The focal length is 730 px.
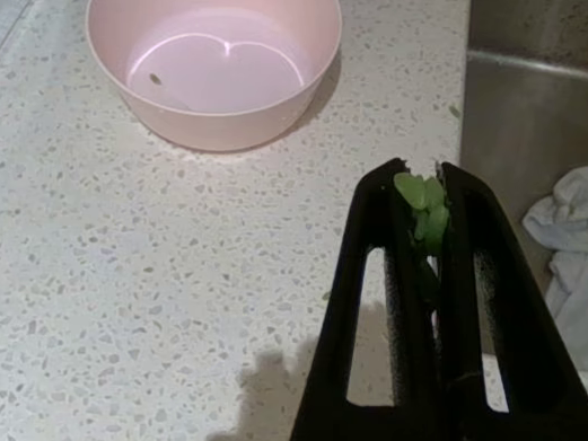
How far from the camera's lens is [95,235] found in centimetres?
32.7

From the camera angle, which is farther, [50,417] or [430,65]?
[430,65]

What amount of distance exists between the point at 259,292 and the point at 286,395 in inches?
1.85

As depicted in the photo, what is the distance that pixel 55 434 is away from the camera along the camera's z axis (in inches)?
11.30

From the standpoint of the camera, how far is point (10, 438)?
0.940ft

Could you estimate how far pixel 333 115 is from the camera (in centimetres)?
37.2

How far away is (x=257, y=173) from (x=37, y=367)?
0.420ft

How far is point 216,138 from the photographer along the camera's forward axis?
33.9cm

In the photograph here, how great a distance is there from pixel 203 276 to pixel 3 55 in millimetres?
160

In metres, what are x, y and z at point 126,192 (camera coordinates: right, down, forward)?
(-0.075, -0.013, 0.340)

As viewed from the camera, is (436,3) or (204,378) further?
(436,3)

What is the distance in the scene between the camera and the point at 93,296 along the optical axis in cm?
31.3

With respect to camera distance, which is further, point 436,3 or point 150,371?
point 436,3

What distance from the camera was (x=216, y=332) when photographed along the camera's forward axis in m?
0.309

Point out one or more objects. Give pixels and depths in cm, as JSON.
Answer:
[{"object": "pale pink bowl", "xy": [212, 35], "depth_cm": 39.3}]

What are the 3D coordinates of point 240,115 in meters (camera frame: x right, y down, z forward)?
(-0.023, -0.046, 0.321)

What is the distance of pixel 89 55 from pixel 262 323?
0.172 meters

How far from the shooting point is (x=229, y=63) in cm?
38.3
